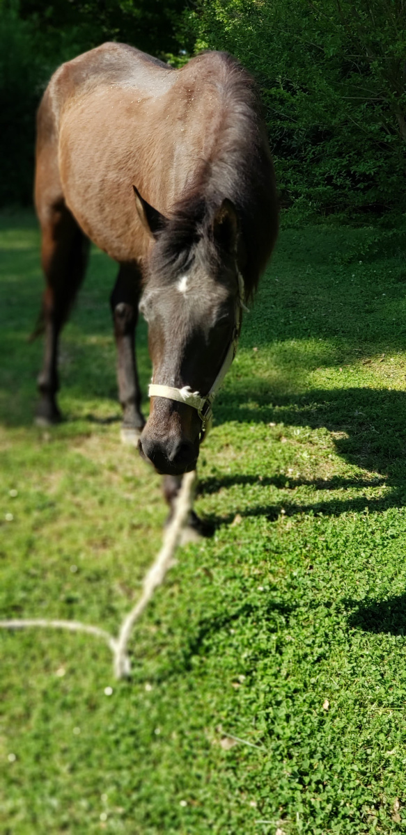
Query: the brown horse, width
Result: 2.1 feet
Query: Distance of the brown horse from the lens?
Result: 7.4 feet
